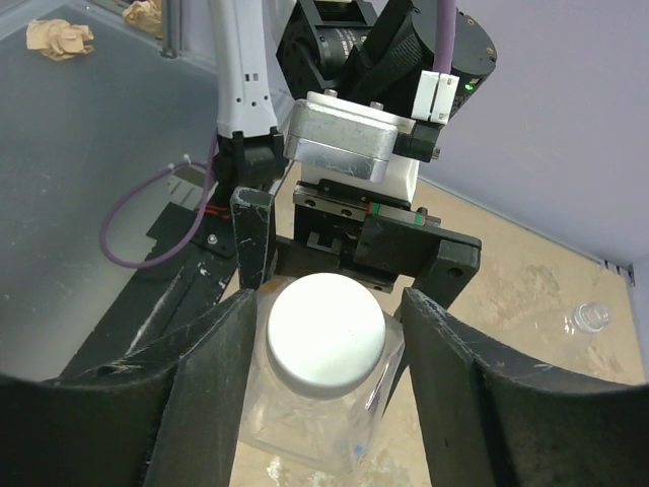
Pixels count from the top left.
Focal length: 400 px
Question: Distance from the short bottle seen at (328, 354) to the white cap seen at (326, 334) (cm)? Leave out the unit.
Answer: 0.6

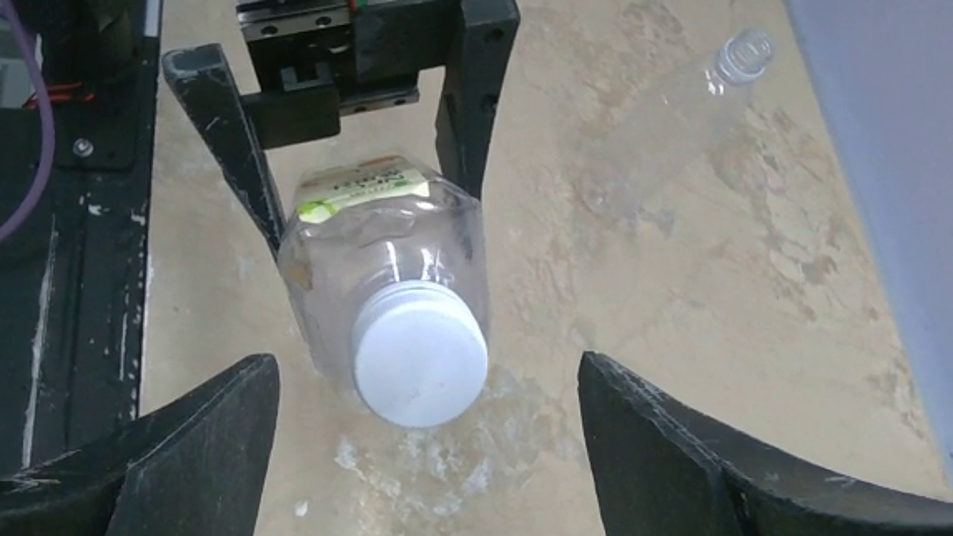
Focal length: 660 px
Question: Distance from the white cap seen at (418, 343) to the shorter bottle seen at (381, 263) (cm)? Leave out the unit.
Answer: 4.9

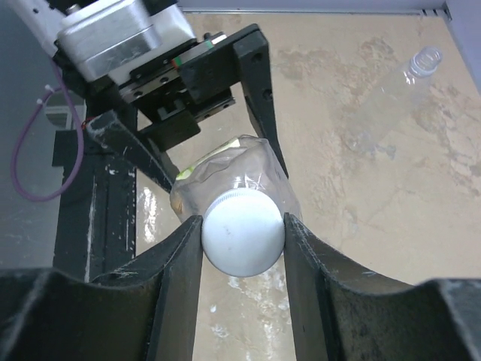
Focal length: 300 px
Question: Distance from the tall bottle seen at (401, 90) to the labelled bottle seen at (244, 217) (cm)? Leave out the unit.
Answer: 36.4

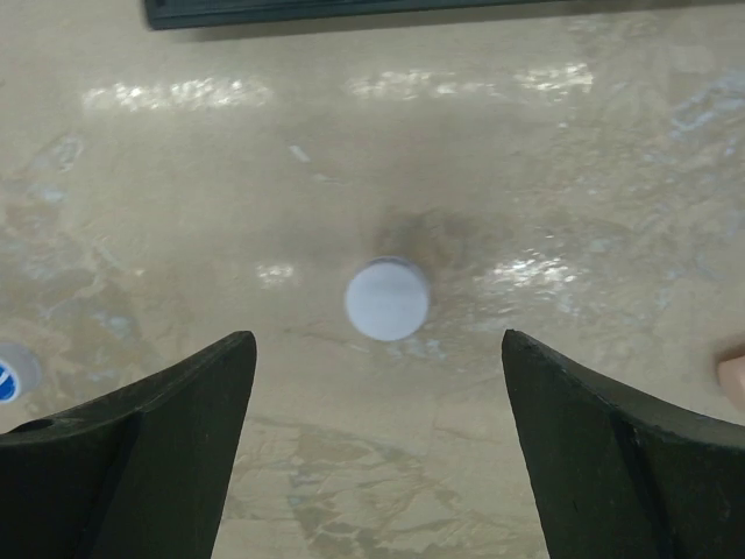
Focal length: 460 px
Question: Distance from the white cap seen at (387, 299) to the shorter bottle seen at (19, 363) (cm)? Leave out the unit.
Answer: 20.7

